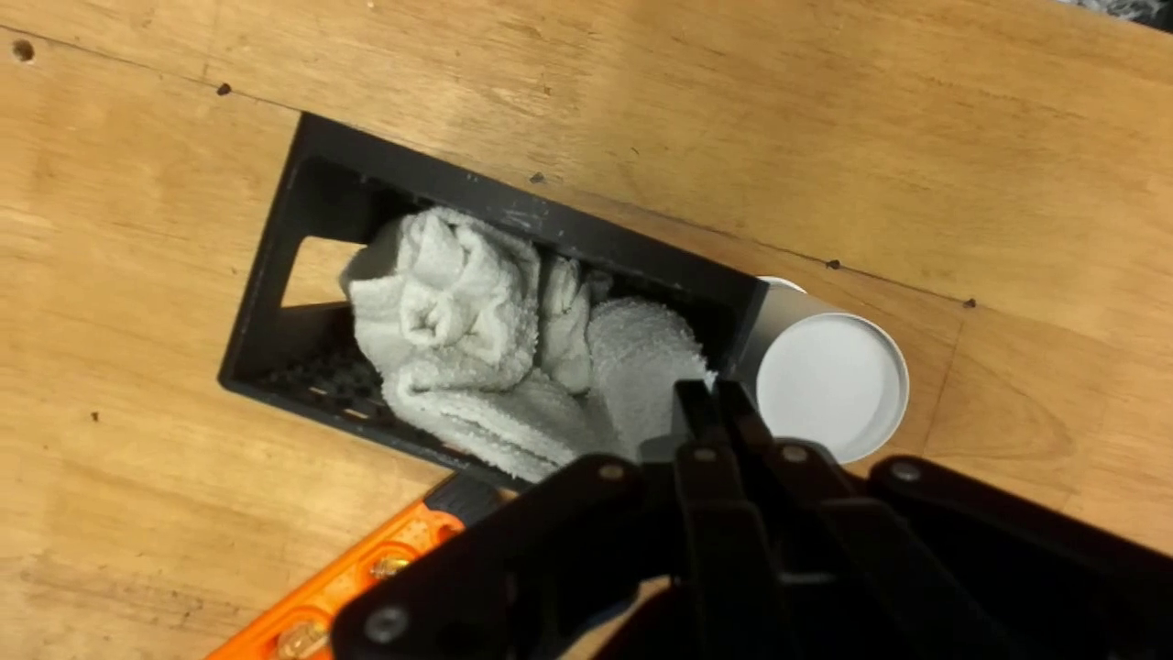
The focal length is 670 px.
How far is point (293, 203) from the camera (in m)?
0.181
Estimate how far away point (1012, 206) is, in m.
0.316
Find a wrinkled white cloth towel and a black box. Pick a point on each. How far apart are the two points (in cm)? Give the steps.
Wrinkled white cloth towel: at (442, 280), depth: about 20.7 cm
Black box: at (340, 154), depth: about 17.5 cm
Difference in the image plane: about 3.6 cm
Depth difference = 20.7 - 17.5 = 3.2 cm
Distance = sqrt(difference in the image plane^2 + depth difference^2) = sqrt(3.6^2 + 3.2^2) = 4.8 cm
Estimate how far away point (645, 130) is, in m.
0.310
